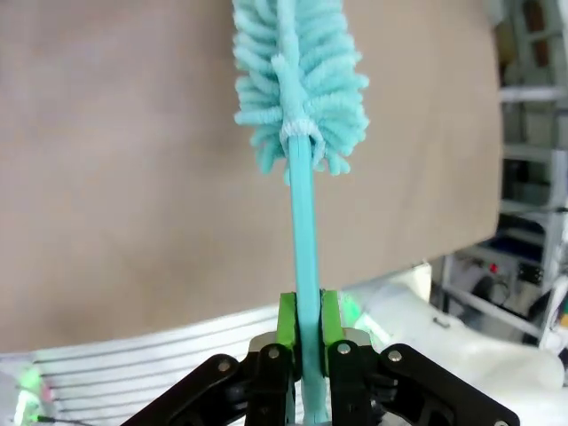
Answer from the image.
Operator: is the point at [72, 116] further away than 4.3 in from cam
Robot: Yep.
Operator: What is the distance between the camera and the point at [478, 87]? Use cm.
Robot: 46.3
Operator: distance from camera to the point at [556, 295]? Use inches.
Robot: 46.0
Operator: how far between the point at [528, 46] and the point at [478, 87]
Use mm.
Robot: 2588
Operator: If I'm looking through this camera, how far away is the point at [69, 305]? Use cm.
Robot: 28.8
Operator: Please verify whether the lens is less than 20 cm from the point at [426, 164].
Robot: Nope.
